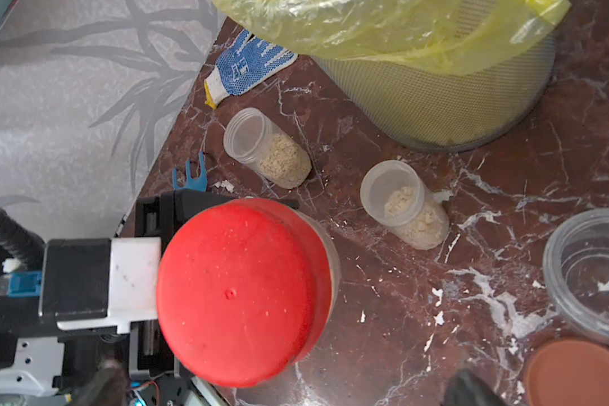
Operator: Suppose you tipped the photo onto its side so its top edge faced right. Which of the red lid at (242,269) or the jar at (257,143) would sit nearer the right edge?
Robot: The jar
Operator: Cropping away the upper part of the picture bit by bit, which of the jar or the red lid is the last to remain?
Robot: The red lid
